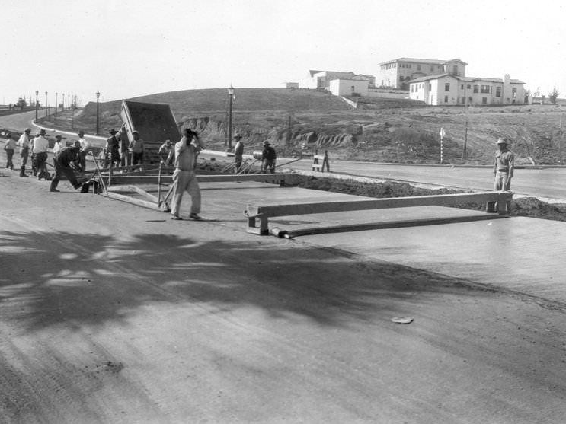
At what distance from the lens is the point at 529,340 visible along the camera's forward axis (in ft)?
18.1

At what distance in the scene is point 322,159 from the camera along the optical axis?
2637 cm

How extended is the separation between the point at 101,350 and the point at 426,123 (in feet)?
187

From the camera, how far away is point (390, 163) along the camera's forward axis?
39286mm

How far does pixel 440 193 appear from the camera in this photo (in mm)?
18462

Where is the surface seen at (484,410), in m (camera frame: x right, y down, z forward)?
(1.27, 1.26, 4.07)

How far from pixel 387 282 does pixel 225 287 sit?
6.29 ft

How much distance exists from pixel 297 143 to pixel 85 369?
53.7m

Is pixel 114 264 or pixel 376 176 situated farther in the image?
pixel 376 176

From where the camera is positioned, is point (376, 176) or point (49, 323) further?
point (376, 176)

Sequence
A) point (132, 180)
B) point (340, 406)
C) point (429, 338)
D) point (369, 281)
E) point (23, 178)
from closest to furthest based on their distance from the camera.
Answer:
point (340, 406), point (429, 338), point (369, 281), point (132, 180), point (23, 178)

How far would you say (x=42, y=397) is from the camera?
4164 millimetres

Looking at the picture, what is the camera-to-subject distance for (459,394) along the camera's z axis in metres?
4.32

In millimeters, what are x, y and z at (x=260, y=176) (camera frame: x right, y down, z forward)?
(-660, -1047, 19153)

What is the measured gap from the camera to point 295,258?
8.91 metres

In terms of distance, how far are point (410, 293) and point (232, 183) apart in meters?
15.3

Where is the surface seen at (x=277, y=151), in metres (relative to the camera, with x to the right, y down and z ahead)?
(-0.41, -4.61, 49.12)

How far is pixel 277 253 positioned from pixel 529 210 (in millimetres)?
8287

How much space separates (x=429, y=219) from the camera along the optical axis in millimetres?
12828

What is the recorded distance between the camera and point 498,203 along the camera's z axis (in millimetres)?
13822

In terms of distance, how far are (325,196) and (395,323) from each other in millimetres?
11975

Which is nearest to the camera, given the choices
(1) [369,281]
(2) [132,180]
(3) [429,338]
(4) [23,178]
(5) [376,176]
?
(3) [429,338]

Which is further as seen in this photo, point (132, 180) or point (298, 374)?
point (132, 180)
